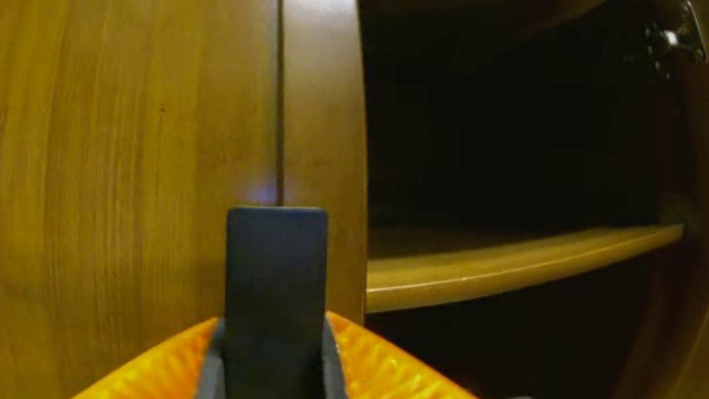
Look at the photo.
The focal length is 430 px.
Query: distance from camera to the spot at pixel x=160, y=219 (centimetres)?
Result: 13.7 centimetres
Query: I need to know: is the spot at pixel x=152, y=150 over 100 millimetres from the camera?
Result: yes
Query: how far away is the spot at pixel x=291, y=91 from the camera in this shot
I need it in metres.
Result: 0.149 metres
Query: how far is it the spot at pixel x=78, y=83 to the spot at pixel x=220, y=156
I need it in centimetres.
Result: 6.2 centimetres
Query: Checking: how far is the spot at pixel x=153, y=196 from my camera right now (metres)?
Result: 0.135 metres
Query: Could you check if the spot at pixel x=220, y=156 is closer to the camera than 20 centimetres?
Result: yes
